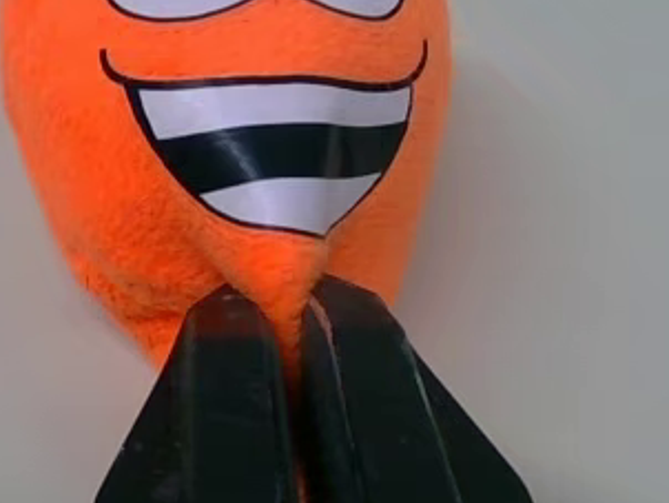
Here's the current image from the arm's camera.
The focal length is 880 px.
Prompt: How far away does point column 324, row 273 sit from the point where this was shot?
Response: 10.2 centimeters

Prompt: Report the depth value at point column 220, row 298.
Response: 9.5 centimeters

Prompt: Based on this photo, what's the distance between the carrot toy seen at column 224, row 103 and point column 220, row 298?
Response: 2.2 centimeters

